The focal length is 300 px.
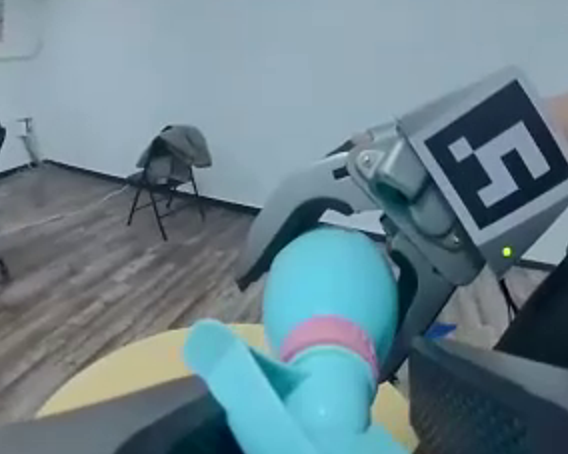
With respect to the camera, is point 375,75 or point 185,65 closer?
point 375,75

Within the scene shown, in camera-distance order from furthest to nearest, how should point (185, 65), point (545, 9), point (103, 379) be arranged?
point (185, 65) > point (545, 9) > point (103, 379)

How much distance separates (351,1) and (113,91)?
9.194 ft

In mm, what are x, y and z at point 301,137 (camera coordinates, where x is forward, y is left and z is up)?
(2593, -136, 794)

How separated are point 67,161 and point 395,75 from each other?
446.9cm

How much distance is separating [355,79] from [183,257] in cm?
195.3

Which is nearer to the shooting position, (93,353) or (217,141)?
(93,353)

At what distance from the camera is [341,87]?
7.469ft

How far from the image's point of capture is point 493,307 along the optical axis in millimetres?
1812

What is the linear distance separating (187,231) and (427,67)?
245.8 centimetres

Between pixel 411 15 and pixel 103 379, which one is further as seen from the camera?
pixel 411 15

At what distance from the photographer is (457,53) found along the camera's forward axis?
5.953 feet

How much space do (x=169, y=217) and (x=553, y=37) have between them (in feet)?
12.137

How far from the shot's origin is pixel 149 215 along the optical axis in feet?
9.724

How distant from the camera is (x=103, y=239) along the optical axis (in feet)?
8.157

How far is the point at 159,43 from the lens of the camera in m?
2.730

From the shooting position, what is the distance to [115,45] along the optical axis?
294.2cm

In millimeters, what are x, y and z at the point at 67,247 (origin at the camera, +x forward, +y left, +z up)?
(2337, 1796, -190)

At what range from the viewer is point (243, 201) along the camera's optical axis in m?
3.118

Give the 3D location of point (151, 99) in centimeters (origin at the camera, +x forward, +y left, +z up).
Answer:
(303.3, 146.0, 132.8)

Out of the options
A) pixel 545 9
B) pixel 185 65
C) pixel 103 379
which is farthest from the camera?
pixel 185 65

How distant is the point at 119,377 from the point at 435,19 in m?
2.634

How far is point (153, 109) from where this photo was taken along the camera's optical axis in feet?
10.079
